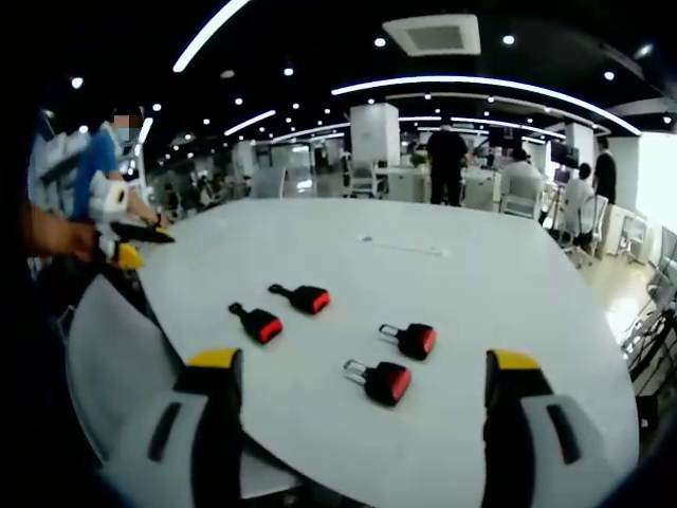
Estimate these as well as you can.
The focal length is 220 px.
In this image, the depth of the surface at column 359, row 95 is roughly 459.5 centimeters.
Relative to the camera, the surface at column 270, row 349 sits at a depth of 32.0 centimeters.
Measured from the camera, the surface at column 445, row 345 is 30.4 centimeters away.
Between the surface at column 266, row 134 and the surface at column 403, row 177, the distance is 501.6 centimeters.
Seen from the camera, the surface at column 266, row 134 lies at a depth of 589.4 centimeters.
In the comparison between the surface at column 457, row 246 and the surface at column 433, row 206, the closer to the camera is the surface at column 457, row 246.
Seen from the camera, the surface at column 403, row 177 lies at a depth of 332.1 centimeters.
The segment joining the surface at column 359, row 95 and the surface at column 270, row 349 has a length of 600.7 centimeters.
